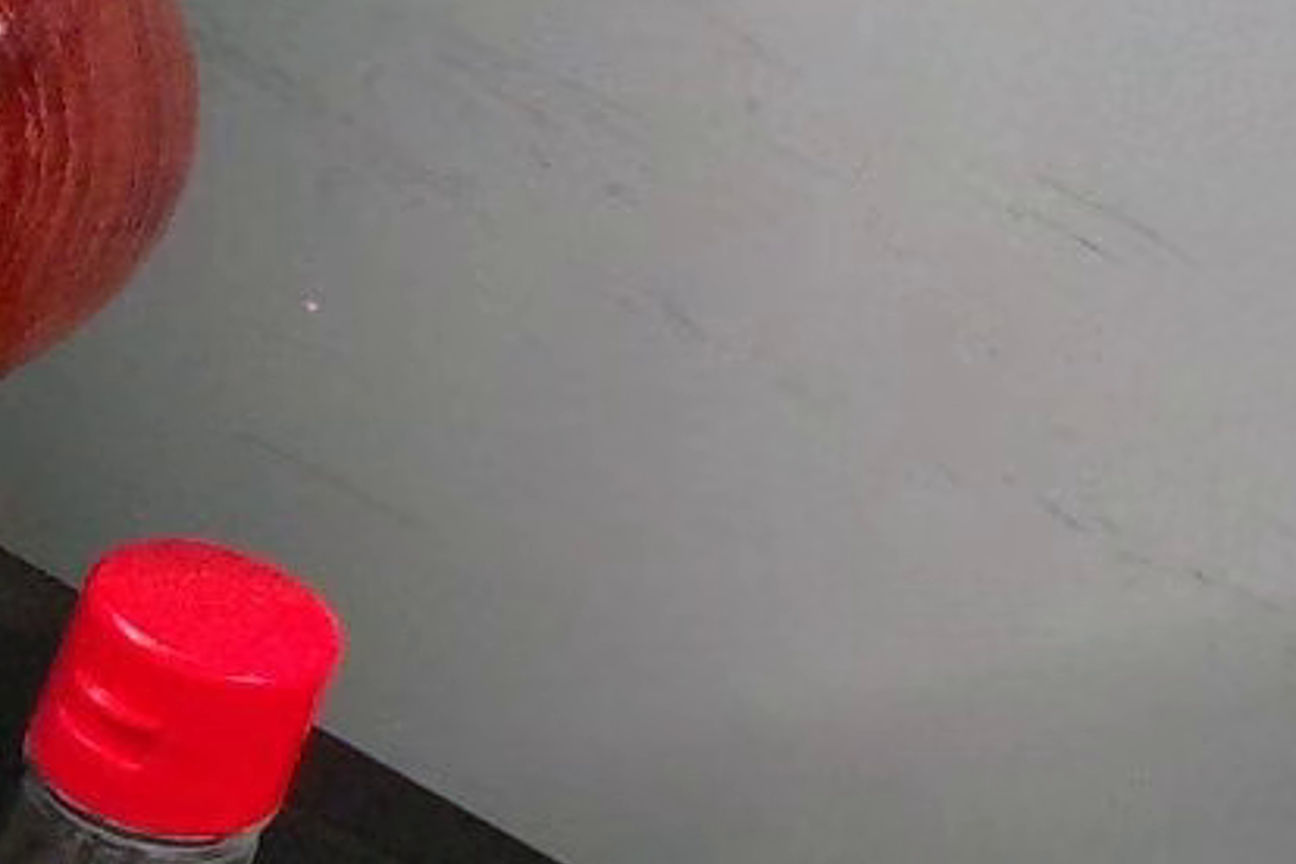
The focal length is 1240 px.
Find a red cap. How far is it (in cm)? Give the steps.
Position in the image: (195, 662)
Endpoints: (130, 827), (237, 556)
Apparent size = √((237 − 130)² + (827 − 556)²) = 291 px
True size ≈ 3.2 cm
Distance from the camera = focal length × true size ÷ apparent size = 1240 × 3.2 ÷ 291 = 13.6 cm
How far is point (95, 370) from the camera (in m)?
0.727
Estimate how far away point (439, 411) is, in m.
0.696
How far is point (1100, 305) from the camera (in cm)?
62.3
